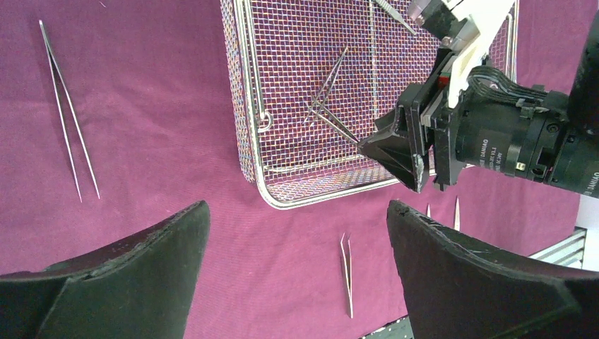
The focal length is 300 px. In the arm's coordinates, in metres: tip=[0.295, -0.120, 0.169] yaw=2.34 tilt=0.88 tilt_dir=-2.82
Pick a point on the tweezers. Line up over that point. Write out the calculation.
Tweezers: at (55, 70)
Going straight down, the gripper lands at: (223, 173)
Offset right in the image: about -0.122 m
Offset up in the image: about 0.084 m
Image right, in the arm's axes = (cos(yaw), sin(yaw)) = (cos(2.34), sin(2.34)) = (-0.696, 0.718)
Image up, in the arm's axes = (-sin(yaw), cos(yaw)) = (-0.718, -0.696)
Move = offset right * image right + offset up * image up = -0.122 * (-0.696, 0.718) + 0.084 * (-0.718, -0.696) = (0.025, -0.146) m
Goal = tip + move = (0.295, -0.120) + (0.025, -0.146) = (0.320, -0.266) m
Distance to move = sqrt(0.025^2 + (-0.146)^2) = 0.148 m
Already lined up (within 0.02 m)? 0.148 >= 0.02, so no
